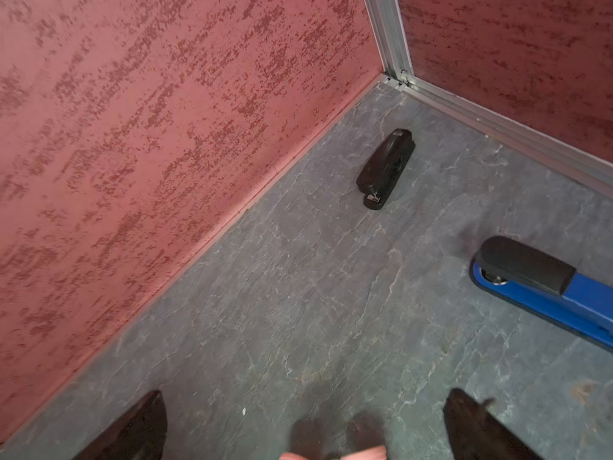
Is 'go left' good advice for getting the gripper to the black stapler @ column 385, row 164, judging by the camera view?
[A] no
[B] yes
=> [A]
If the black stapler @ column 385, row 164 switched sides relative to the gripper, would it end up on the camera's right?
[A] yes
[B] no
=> [B]
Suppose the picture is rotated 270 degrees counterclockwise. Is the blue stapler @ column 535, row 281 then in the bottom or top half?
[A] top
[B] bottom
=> [B]
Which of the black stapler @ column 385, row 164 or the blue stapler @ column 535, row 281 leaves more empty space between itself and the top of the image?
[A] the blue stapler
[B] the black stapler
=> [A]
